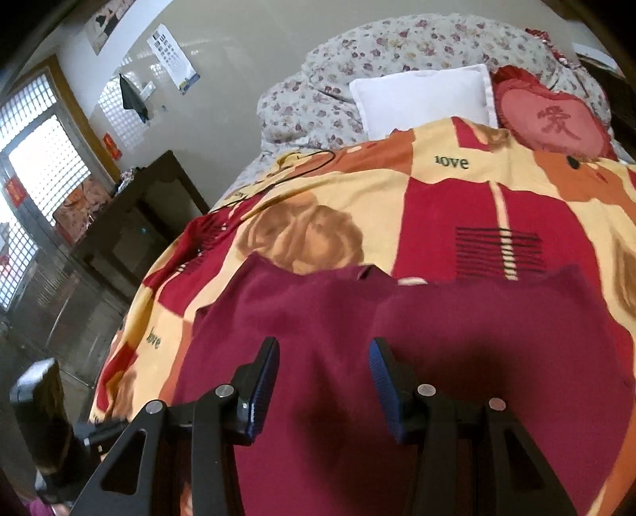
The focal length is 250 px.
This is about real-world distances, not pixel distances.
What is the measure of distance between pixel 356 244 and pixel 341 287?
4.63 inches

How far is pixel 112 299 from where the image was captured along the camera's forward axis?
5.240 ft

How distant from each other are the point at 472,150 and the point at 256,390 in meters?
0.41

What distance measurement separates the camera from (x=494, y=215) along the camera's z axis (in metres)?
0.24

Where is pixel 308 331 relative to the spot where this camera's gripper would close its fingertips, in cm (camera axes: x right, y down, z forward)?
(-1.0, 0.0, 4.7)

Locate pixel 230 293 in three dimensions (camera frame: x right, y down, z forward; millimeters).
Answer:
(-90, 12, 237)

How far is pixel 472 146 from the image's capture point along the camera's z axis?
0.942 ft

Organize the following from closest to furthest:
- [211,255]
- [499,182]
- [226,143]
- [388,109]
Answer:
[499,182] < [211,255] < [388,109] < [226,143]

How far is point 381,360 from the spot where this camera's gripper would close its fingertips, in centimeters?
3.9

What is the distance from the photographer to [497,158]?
258 mm

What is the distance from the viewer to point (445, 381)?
0.376 ft

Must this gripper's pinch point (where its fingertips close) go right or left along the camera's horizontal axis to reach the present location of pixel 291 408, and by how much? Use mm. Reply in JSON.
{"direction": "left", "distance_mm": 21}

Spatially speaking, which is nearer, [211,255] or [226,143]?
[211,255]

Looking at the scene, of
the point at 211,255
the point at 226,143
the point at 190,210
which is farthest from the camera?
the point at 190,210

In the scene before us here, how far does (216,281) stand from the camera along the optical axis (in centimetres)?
32.6

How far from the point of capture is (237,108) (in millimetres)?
1003

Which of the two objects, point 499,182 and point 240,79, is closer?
point 499,182

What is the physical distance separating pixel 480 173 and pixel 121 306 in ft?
8.16

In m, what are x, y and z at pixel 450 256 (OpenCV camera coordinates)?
(0.145, -0.029, 0.244)

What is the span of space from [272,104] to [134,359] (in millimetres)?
857

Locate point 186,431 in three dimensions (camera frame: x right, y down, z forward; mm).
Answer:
(-45, 51, 62)

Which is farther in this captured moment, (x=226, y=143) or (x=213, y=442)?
(x=226, y=143)

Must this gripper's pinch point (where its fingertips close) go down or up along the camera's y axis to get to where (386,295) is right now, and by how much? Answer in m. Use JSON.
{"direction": "up", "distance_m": 0.026}

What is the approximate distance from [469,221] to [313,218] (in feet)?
0.66

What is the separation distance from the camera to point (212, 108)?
1.01 meters

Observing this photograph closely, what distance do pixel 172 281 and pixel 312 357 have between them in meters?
0.34

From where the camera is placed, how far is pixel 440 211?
0.27 meters
